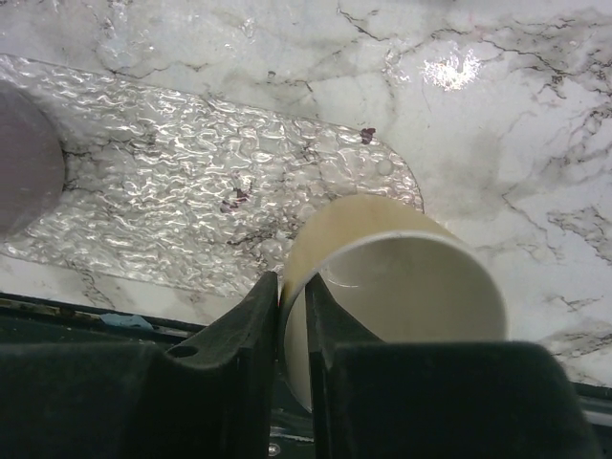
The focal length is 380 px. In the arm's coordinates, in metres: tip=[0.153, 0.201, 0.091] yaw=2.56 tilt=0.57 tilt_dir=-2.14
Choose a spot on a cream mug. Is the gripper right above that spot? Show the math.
Cream mug: pixel (392, 267)
Going straight down, the gripper lands at: (301, 226)
Error right in the image ≈ 0.049 m
Error up in the image ≈ -0.014 m
Image right, in the arm's axes = (cos(yaw), sin(yaw)) = (cos(2.56), sin(2.56)) = (-0.836, 0.549)
Image up, in the arm's axes = (-sin(yaw), cos(yaw)) = (-0.549, -0.836)
Move = error right * image right + error up * image up = 0.049 * (-0.836, 0.549) + (-0.014) * (-0.549, -0.836) = (-0.033, 0.039) m
Target = tip + move = (0.153, 0.201) + (-0.033, 0.039) = (0.120, 0.240) m
Length of the move = sqrt((-0.033)^2 + 0.039^2) = 0.051 m
Lined up (within 0.02 m)? 0.051 >= 0.02, so no
